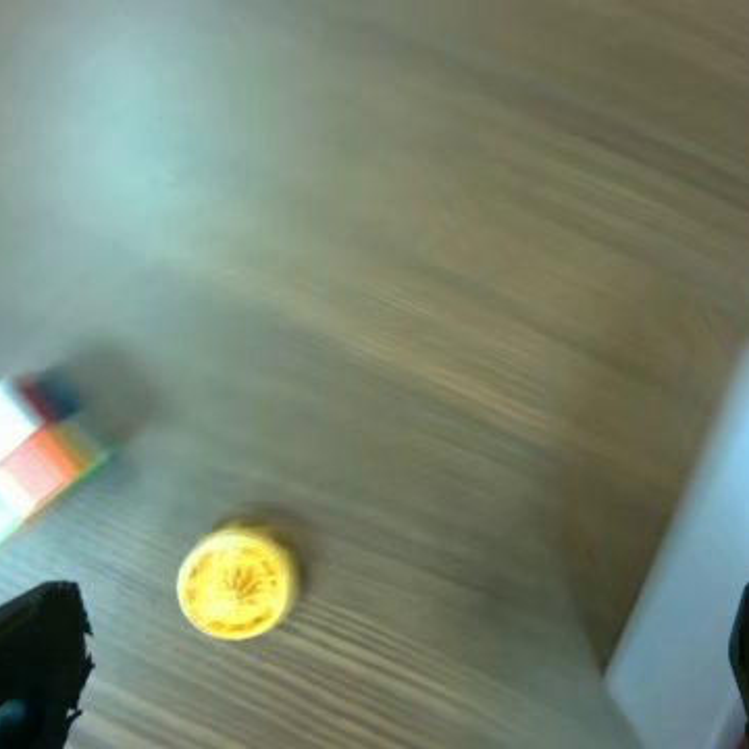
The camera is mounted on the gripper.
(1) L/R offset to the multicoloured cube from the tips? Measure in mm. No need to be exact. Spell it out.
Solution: left one hundred sixty-three millimetres
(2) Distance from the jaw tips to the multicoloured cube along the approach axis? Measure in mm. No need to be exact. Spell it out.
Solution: one hundred sixty millimetres
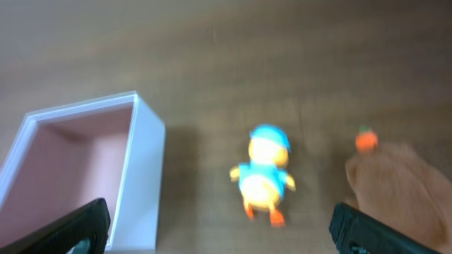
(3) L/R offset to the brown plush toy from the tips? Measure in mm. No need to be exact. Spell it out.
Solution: right one hundred fifty-five millimetres
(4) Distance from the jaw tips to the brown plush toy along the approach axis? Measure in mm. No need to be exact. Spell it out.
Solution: eighty-five millimetres
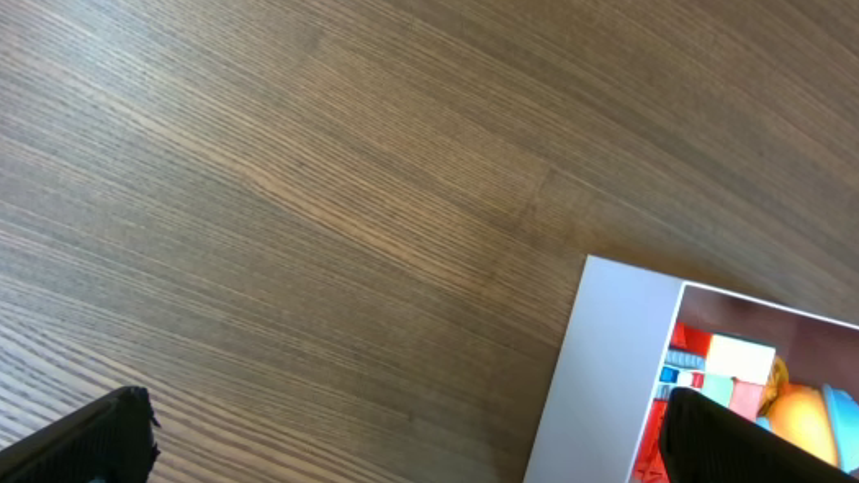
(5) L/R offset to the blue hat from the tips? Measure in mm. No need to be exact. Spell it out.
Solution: right two hundred eighty-two millimetres
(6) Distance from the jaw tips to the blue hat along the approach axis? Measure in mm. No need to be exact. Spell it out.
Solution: one hundred seventy-six millimetres
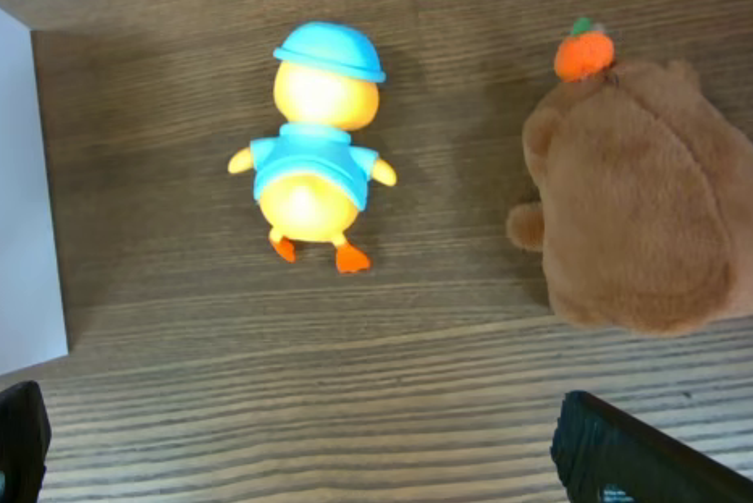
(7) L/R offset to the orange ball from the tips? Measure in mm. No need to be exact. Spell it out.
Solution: right one hundred fifteen millimetres
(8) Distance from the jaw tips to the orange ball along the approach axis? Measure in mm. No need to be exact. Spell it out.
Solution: one hundred fifty-eight millimetres
